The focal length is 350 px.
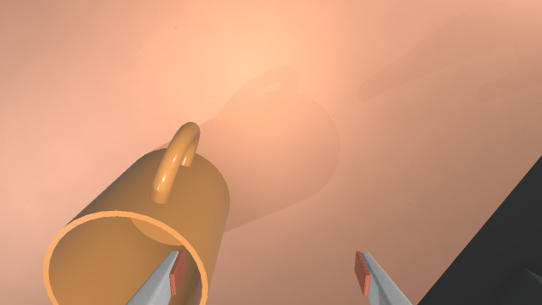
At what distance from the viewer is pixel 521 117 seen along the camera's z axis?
26.1 cm

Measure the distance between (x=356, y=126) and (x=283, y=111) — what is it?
55 mm

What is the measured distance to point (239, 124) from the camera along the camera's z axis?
0.863 feet

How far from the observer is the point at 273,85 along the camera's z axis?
0.834ft

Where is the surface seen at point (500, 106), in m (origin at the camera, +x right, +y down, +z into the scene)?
(0.167, -0.034, 0.258)

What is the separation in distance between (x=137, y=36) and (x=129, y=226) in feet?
0.470

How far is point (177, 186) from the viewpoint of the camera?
0.211 metres

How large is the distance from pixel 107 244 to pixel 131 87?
0.111 meters

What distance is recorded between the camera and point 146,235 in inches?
11.30

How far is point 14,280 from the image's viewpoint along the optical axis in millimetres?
306

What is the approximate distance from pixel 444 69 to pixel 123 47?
0.225 m

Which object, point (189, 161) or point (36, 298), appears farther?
point (36, 298)

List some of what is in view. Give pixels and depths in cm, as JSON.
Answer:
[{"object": "mug", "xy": [139, 246], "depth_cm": 27.2}]

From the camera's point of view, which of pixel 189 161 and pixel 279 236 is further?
pixel 279 236

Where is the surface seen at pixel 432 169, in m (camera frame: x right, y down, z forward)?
(0.125, 0.013, 0.274)

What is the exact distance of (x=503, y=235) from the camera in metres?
1.283

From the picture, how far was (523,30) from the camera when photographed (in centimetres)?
24.2

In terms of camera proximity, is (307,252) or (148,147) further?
(307,252)
